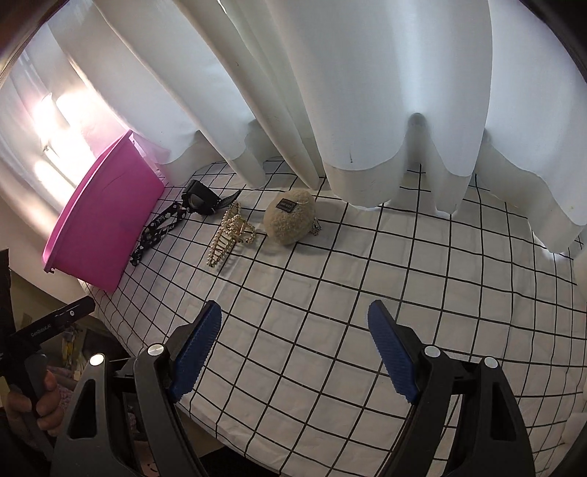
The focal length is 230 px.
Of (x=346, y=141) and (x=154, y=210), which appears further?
(x=154, y=210)

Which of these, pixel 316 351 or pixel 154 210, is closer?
pixel 316 351

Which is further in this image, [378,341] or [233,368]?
[233,368]

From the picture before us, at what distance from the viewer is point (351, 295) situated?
23.6 cm

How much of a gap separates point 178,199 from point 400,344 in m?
0.50

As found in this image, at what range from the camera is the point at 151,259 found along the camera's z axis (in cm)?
37.8

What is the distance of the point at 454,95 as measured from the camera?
0.12m

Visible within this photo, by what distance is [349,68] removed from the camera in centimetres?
12.8

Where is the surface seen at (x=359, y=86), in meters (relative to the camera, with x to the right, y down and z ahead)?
(0.051, -0.131, 0.139)

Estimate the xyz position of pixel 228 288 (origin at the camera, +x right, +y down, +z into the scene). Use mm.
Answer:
(-90, 50, 288)

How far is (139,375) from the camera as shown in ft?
0.18

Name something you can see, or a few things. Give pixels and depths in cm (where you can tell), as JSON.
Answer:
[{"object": "black grid", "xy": [404, 294], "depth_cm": 21.7}, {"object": "pink plastic bin", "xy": [106, 220], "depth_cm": 34.0}, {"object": "fuzzy beige pouch", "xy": [290, 217], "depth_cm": 26.3}, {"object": "black wristwatch", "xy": [202, 200]}, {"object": "black lanyard", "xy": [158, 229], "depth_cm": 41.0}]

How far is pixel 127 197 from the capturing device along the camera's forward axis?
38.4cm

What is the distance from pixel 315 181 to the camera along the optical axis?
317 mm

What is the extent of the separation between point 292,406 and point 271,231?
203mm

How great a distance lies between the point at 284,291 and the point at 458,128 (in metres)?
0.26

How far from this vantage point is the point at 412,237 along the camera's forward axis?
24.3cm

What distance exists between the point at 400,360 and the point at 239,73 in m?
0.26
